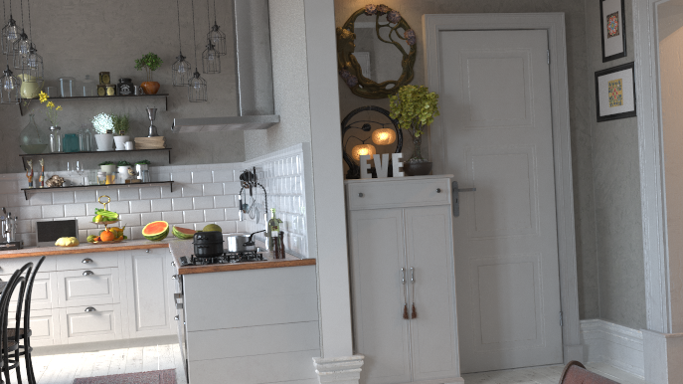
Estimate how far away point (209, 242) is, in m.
5.063
